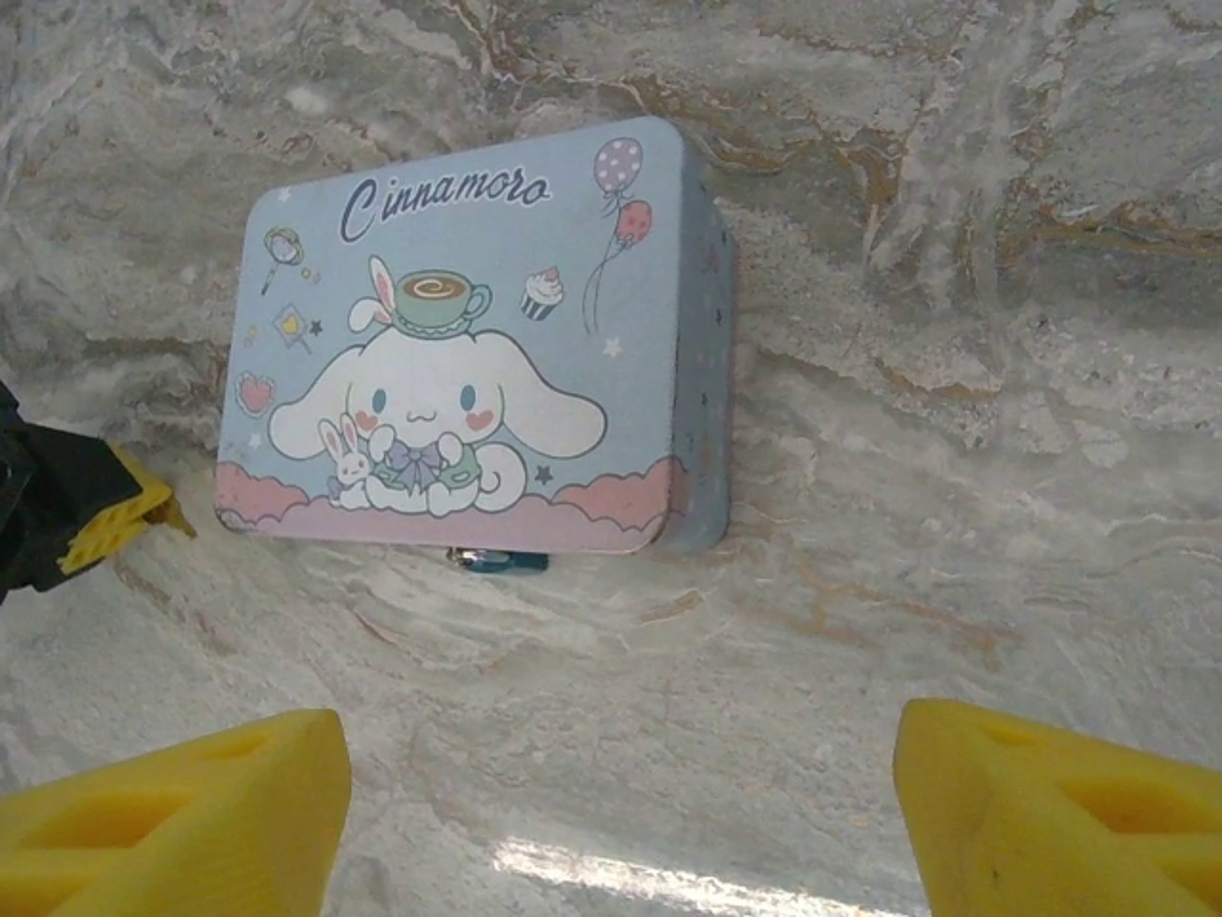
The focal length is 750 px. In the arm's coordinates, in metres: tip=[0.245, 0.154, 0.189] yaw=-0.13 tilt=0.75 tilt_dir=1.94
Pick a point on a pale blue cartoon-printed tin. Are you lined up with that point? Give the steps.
Pale blue cartoon-printed tin: pixel (482, 354)
Spot straight below the gripper: (832, 654)
Gap right in the picture ≈ -0.087 m
Gap up in the picture ≈ 0.095 m
Picture right, in the arm's axes = (cos(yaw), sin(yaw)) = (cos(-0.13), sin(-0.13)) = (0.992, -0.130)
Picture up, in the arm's axes = (-sin(yaw), cos(yaw)) = (0.130, 0.992)
Move = gap right × picture right + gap up × picture up = -0.087 × (0.992, -0.130) + 0.095 × (0.130, 0.992) = (-0.074, 0.106) m
Target = tip + move = (0.245, 0.154) + (-0.074, 0.106) = (0.171, 0.260) m
Distance to move = √((-0.074)² + 0.106²) = 0.129 m
Lined up (within 0.02 m)? 0.129 ≥ 0.02, so no
